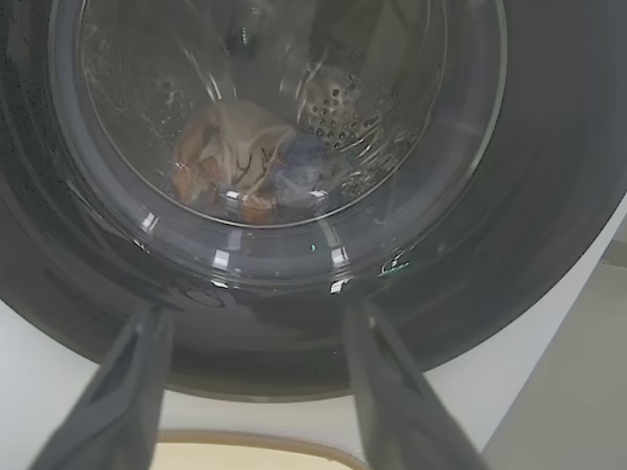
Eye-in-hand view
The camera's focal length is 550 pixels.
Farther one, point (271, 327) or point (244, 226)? point (244, 226)
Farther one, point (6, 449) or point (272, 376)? point (6, 449)
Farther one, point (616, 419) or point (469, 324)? point (616, 419)
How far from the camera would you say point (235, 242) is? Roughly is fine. approx. 45 cm
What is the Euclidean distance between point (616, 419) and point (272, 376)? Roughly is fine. approx. 68 cm
